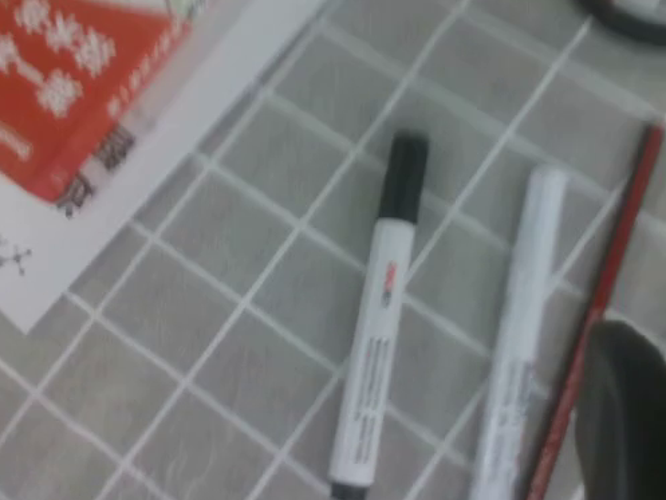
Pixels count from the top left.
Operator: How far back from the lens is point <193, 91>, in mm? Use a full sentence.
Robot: Point <193, 91> has a depth from the camera of 348 mm.
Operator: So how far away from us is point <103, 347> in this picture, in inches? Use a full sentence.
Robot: From the viewpoint of this photo, point <103, 347> is 13.1 in away.
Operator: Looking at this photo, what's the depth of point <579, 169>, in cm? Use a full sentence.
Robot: In this image, the depth of point <579, 169> is roughly 31.5 cm.
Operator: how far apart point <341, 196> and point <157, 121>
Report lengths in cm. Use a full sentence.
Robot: Measured point to point, point <341, 196> and point <157, 121> are 8.7 cm apart.
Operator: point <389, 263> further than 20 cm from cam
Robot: Yes.
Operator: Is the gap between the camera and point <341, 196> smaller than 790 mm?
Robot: Yes.
